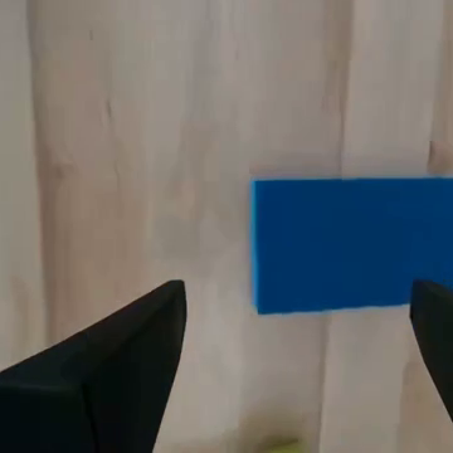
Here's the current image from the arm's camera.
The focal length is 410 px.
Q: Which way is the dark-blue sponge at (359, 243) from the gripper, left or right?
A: right
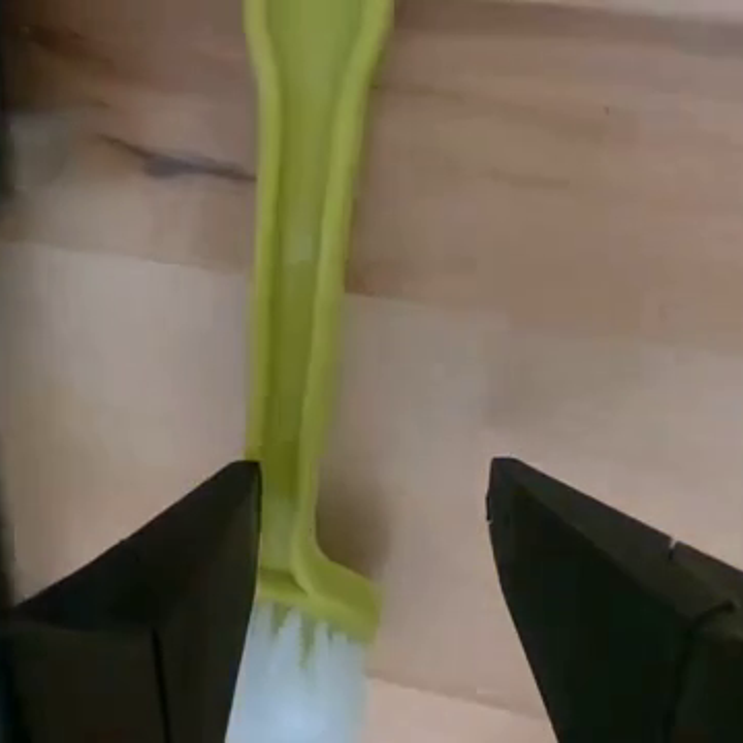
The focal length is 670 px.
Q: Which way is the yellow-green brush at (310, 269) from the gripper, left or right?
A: left
